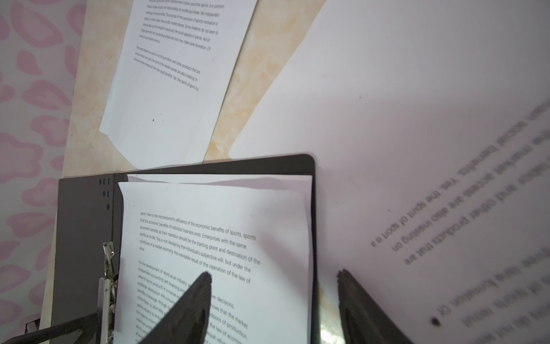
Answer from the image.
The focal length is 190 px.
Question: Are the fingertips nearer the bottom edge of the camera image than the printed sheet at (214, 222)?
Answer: Yes.

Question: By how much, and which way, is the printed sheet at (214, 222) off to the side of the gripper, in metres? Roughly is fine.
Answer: 0.04 metres left.

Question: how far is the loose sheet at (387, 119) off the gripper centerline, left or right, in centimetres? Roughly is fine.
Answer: Roughly 5 centimetres right.

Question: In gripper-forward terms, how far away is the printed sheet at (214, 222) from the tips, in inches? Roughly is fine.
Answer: 2 inches ahead.

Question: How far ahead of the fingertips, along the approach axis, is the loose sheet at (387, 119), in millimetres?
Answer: Close to 29 millimetres.

